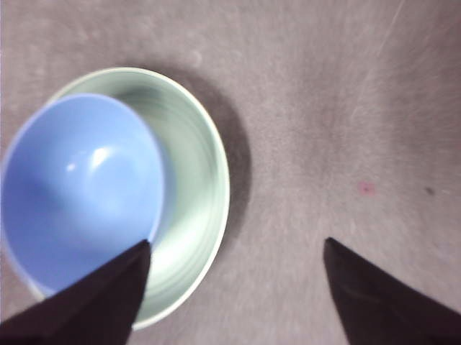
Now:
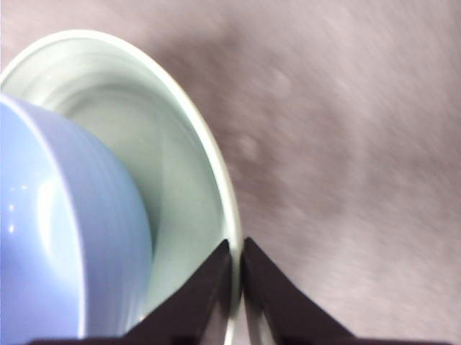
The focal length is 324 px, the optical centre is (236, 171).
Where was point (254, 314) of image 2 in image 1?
on the gripper
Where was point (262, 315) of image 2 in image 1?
on the gripper
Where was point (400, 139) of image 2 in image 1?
[279, 84]
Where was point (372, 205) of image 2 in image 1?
[267, 130]
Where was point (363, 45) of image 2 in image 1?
[249, 26]
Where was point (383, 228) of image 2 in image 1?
[276, 144]
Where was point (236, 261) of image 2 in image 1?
moved
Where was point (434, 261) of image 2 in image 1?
[309, 157]
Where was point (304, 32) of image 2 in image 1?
[209, 21]
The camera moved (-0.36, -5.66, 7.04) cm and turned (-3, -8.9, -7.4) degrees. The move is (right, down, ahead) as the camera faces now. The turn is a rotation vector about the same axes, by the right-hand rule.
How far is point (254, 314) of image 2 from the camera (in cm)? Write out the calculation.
In image 1: it moves with the camera, so can't triangulate
Estimated depth ≈ 9.7 cm
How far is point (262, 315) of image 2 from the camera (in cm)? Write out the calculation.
In image 1: it moves with the camera, so can't triangulate
Estimated depth ≈ 8.2 cm
